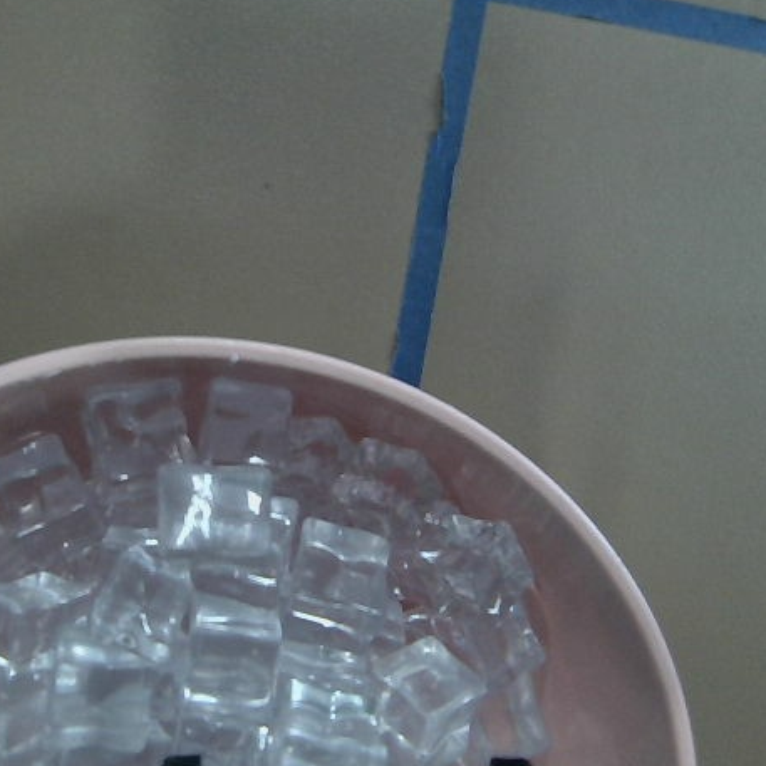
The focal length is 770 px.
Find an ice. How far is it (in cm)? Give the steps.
Pixel: (245, 423)
Edge pixels: (204, 418), (285, 430)
Size in pixels = sqrt((285 - 204)**2 + (430 - 418)**2) = 82 px
Real size ~ 1.9 cm
Depth = focal length * real size / size in pixels = 770 * 1.9 / 82 = 17.8 cm
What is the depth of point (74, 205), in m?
0.230
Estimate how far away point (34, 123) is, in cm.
22.6
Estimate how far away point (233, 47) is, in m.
0.227
